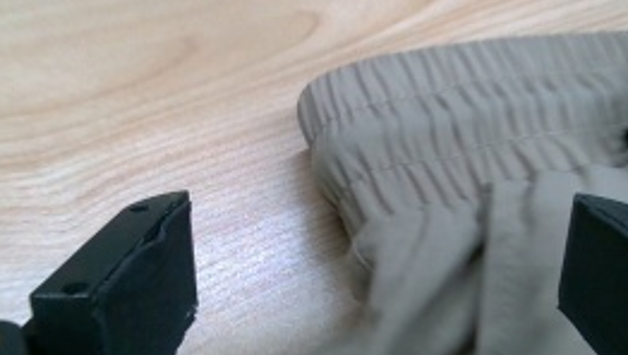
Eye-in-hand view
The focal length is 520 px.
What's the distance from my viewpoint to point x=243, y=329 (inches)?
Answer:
4.9 in.
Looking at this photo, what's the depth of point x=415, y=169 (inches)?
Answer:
5.3 in.
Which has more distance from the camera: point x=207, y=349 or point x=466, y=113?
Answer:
Point x=466, y=113.
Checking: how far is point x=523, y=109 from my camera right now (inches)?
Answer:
6.1 in.
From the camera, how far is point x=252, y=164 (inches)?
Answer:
5.9 in.
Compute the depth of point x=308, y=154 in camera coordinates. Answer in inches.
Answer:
6.0 in.
